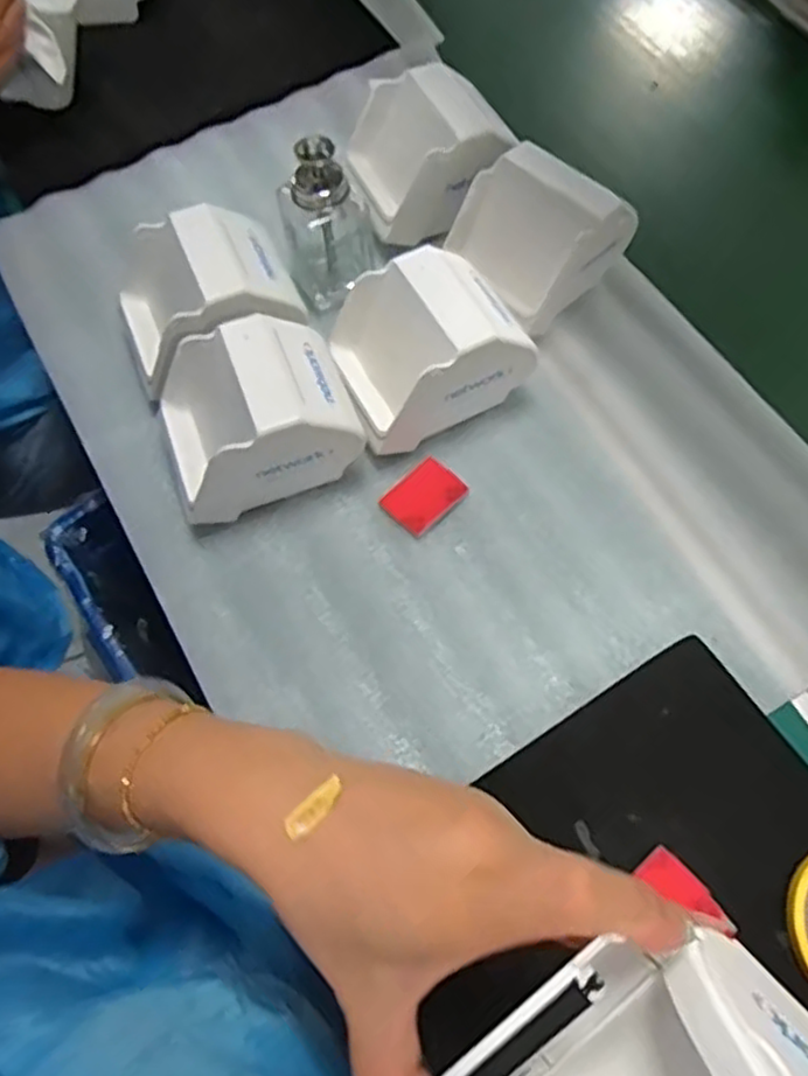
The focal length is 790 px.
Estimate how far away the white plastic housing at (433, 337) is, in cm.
52.2
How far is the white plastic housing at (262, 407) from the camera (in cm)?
50.4
